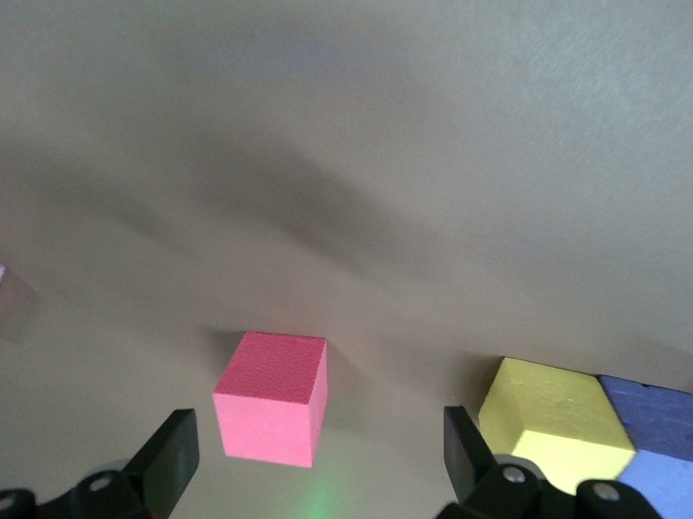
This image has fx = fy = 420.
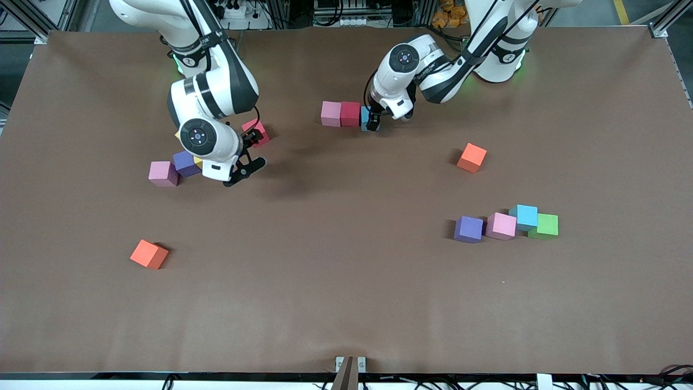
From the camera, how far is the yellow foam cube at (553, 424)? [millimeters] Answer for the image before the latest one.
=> 229
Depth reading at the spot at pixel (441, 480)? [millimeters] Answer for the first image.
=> 342
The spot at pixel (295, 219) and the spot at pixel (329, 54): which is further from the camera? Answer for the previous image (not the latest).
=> spot at pixel (295, 219)
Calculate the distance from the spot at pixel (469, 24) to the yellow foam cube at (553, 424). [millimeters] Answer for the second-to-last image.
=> 210
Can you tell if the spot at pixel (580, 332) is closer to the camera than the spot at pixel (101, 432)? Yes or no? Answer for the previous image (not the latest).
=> Yes
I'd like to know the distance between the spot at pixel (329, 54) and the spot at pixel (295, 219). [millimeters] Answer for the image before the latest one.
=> 91
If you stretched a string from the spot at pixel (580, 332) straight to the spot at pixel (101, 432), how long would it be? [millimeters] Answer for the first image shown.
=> 404
